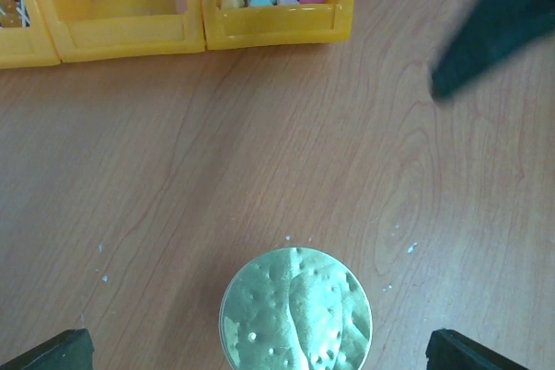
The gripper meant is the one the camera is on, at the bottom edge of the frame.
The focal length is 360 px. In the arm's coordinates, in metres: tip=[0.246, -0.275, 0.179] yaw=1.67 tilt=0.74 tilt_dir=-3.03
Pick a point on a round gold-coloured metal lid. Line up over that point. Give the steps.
Round gold-coloured metal lid: pixel (295, 322)
Where the gripper would land: (261, 345)
Gap right in the picture ≈ 0.018 m
Gap up in the picture ≈ 0.011 m
Picture right, in the arm's axes = (cos(yaw), sin(yaw)) = (cos(1.67), sin(1.67)) = (-0.099, 0.995)
Picture up, in the arm's axes = (-sin(yaw), cos(yaw)) = (-0.995, -0.099)
Move = gap right · picture right + gap up · picture up = 0.018 · (-0.099, 0.995) + 0.011 · (-0.995, -0.099) = (-0.013, 0.017) m
Target = tip + move = (0.246, -0.275) + (-0.013, 0.017) = (0.233, -0.258) m
Distance to move = √((-0.013)² + 0.017²) = 0.021 m
Lined up before moving (within 0.02 m)? 0.021 ≥ 0.02, so no
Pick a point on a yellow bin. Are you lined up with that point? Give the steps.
Yellow bin: pixel (91, 29)
Where the gripper would land: (261, 345)
Gap right in the picture ≈ -0.137 m
Gap up in the picture ≈ 0.239 m
Picture right, in the arm's axes = (cos(yaw), sin(yaw)) = (cos(1.67), sin(1.67)) = (-0.099, 0.995)
Picture up, in the arm's axes = (-sin(yaw), cos(yaw)) = (-0.995, -0.099)
Move = gap right · picture right + gap up · picture up = -0.137 · (-0.099, 0.995) + 0.239 · (-0.995, -0.099) = (-0.224, -0.160) m
Target = tip + move = (0.246, -0.275) + (-0.224, -0.160) = (0.022, -0.435) m
Distance to move = √((-0.224)² + (-0.160)²) = 0.275 m
Lined up (within 0.02 m)? 0.275 ≥ 0.02, so no
